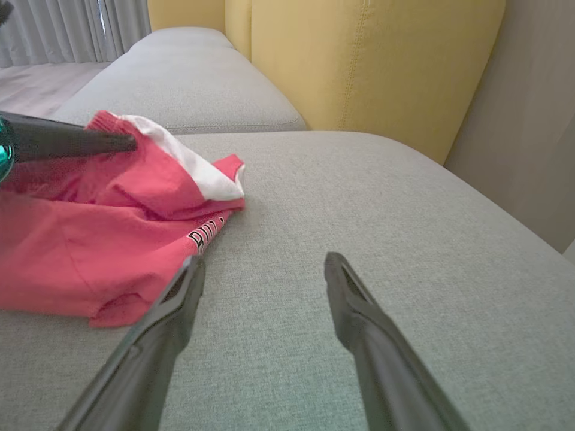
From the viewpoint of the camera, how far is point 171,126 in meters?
0.562

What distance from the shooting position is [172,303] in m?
0.081

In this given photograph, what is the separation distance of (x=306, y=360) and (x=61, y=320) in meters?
0.147

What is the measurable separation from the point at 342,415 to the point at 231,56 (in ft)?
4.163

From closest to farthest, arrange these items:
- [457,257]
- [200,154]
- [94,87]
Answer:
[457,257], [200,154], [94,87]

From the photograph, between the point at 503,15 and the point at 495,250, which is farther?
the point at 503,15

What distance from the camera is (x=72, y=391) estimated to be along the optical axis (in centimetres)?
13.2

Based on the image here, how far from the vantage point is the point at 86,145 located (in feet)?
0.602

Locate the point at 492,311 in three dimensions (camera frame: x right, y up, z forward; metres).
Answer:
(0.142, -0.067, 0.210)

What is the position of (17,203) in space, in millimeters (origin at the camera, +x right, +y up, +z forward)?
(-159, 8, 158)

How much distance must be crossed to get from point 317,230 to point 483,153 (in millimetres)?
586

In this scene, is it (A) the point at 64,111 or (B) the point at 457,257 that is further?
(A) the point at 64,111

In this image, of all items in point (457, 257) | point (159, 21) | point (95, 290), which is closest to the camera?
point (95, 290)

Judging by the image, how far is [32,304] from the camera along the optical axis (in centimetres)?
14.2

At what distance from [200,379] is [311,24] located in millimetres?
753

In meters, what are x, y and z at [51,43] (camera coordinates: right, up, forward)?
(-2.382, 1.758, 2.829)

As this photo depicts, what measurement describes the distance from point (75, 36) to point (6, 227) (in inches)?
150.77

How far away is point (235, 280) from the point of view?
19.9 cm

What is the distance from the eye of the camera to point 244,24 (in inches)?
60.28

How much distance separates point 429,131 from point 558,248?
1.411 ft

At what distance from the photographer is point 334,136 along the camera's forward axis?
47.1 cm

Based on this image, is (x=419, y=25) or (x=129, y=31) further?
(x=129, y=31)

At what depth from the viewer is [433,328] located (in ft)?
0.628
